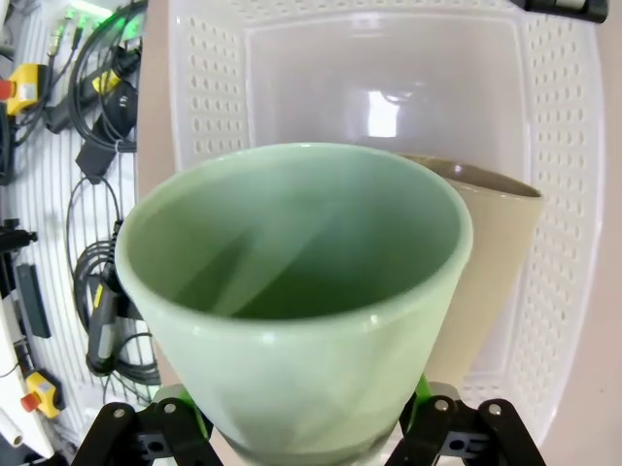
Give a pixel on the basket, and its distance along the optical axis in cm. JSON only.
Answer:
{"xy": [564, 146], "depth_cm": 15.4}

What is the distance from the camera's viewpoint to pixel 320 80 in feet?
0.742

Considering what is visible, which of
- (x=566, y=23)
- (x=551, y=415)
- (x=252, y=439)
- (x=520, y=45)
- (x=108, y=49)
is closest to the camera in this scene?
(x=252, y=439)

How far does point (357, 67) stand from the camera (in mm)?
219

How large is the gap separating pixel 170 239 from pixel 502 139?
8.31 inches

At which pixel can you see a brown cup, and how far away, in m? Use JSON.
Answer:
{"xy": [496, 263], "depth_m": 0.135}

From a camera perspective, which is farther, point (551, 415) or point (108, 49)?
point (108, 49)

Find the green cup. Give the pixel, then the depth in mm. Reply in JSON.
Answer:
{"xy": [293, 292], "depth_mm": 139}

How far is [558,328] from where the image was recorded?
0.532ft

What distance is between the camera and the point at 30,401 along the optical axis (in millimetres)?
517

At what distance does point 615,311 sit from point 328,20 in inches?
12.31

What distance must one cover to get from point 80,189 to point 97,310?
191 millimetres

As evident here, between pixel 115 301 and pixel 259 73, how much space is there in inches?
14.59

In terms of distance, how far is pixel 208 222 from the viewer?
11.3cm

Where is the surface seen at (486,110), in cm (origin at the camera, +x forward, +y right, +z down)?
(20.4, 11.6, -9.1)

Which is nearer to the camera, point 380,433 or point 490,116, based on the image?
point 380,433

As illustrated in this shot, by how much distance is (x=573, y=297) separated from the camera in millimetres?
148

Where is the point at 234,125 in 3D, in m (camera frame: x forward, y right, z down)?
(0.212, -0.049, -0.077)

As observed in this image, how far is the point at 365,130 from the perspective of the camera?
0.741ft

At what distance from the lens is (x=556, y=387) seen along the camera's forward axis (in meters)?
0.154
